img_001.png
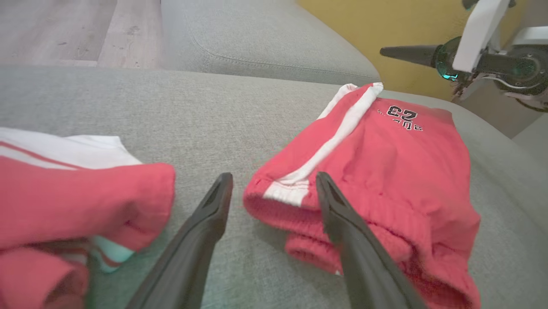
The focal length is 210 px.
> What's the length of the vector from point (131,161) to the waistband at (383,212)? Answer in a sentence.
I get 0.145 m.
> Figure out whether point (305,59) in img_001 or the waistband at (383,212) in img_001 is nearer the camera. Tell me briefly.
The waistband at (383,212) in img_001.
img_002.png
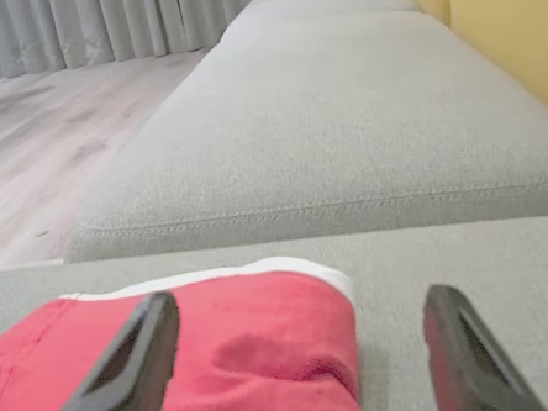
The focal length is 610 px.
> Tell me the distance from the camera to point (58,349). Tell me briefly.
Around 0.242 m.
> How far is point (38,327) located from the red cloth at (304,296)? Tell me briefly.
approx 0.117 m
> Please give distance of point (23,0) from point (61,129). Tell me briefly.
Looks like 1.635 m.
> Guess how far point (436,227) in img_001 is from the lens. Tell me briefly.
Estimated at 0.115 m.
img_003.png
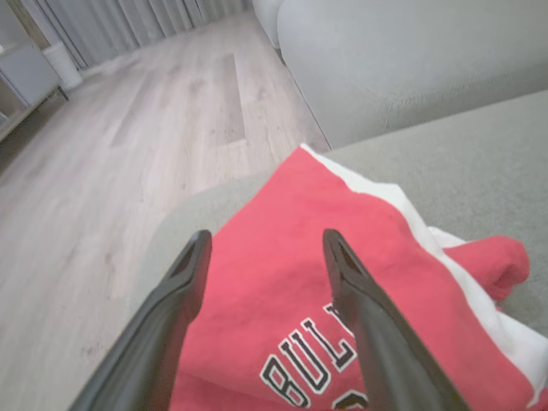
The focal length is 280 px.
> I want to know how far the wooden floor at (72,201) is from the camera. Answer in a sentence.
The camera is 1.181 m from the wooden floor at (72,201).
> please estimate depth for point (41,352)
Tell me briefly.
Close to 0.703 m.
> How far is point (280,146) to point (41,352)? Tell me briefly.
Best guess: 0.979 m.
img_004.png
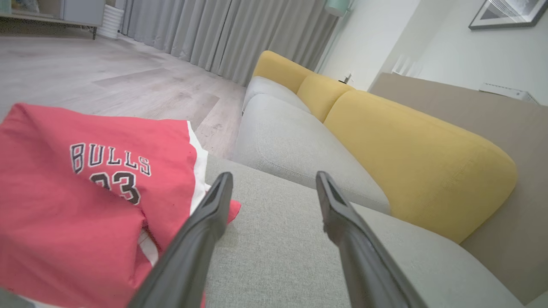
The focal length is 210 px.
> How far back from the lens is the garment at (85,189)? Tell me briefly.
Somewhere near 0.160 m.
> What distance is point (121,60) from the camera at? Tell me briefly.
Approximately 1.932 m.
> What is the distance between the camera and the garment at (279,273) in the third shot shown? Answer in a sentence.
It's about 0.135 m away.
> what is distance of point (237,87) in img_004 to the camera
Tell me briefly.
Maybe 3.206 m.
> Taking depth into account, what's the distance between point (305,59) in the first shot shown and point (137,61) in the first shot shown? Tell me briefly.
Around 0.809 m.
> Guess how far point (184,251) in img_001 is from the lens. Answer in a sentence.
It's 0.061 m away.
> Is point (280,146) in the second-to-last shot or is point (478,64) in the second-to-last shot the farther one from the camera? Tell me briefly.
Looks like point (280,146) in the second-to-last shot.
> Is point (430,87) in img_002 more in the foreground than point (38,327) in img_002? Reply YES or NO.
NO.
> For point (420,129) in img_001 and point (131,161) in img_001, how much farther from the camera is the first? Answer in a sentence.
I'd say 0.125 m.
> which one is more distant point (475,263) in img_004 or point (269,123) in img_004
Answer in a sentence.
Point (269,123) in img_004 sits farther back.
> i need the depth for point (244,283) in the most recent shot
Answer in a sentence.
It's 0.219 m away.
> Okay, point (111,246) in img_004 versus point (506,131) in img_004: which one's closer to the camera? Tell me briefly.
Point (111,246) in img_004, by the look of it.
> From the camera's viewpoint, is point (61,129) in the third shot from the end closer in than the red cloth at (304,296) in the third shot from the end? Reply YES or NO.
NO.
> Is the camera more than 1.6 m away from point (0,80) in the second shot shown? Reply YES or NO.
YES.
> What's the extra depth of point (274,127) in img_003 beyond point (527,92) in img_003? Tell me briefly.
About 0.705 m further away.
